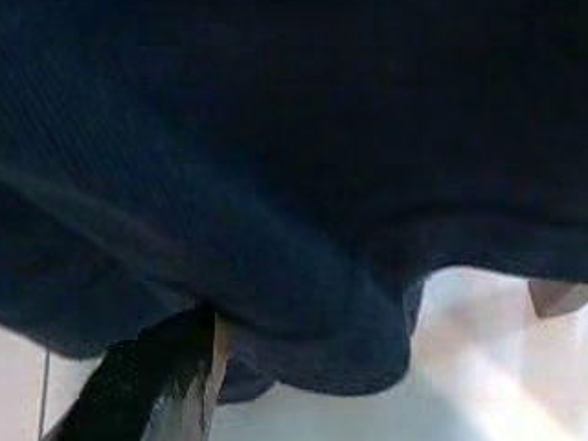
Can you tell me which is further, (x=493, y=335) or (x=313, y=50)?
(x=493, y=335)

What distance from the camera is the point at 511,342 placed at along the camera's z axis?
0.668 metres

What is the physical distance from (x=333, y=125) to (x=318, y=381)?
58mm

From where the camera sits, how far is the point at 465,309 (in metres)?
0.682

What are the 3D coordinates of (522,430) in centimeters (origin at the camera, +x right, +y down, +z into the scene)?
(20.5, 18.8, 64.4)

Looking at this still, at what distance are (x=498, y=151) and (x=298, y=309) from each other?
0.036 metres

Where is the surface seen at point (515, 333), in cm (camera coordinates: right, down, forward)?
(20.5, 10.4, 67.0)

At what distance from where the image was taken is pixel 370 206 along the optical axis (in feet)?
0.342

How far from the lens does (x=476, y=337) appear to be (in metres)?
0.673

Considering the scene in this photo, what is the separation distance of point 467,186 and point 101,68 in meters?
0.051

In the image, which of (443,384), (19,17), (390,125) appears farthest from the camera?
(443,384)

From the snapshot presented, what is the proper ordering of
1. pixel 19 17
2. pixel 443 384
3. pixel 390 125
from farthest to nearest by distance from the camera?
1. pixel 443 384
2. pixel 390 125
3. pixel 19 17

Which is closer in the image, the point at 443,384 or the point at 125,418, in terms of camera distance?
the point at 125,418

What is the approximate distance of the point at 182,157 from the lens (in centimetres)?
8.4

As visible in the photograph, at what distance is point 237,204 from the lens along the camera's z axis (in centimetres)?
9.1

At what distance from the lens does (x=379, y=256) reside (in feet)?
0.376

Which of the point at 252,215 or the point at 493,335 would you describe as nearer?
the point at 252,215

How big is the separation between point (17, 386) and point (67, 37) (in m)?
0.677

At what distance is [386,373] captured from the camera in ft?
0.440

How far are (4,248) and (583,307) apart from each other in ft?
2.064

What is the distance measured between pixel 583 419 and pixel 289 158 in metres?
0.634

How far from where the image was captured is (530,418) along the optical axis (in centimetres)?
64.6

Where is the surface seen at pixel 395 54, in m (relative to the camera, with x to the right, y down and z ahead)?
(0.012, -0.019, 0.083)
